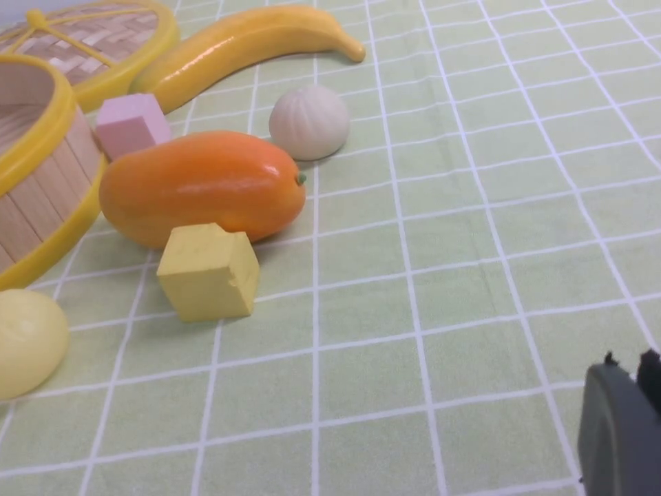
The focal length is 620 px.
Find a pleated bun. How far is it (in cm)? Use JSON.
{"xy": [309, 122], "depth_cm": 39.0}
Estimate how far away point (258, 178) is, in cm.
32.5
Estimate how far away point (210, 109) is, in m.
0.488
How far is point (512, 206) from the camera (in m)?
0.351
